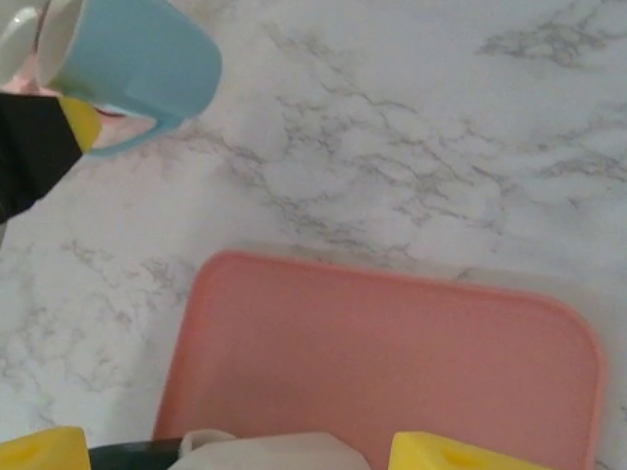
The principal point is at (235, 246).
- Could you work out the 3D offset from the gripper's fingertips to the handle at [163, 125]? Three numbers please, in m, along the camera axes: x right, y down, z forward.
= (-0.050, -0.120, 0.281)
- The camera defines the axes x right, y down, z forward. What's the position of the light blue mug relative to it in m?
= (-0.068, -0.114, 0.314)
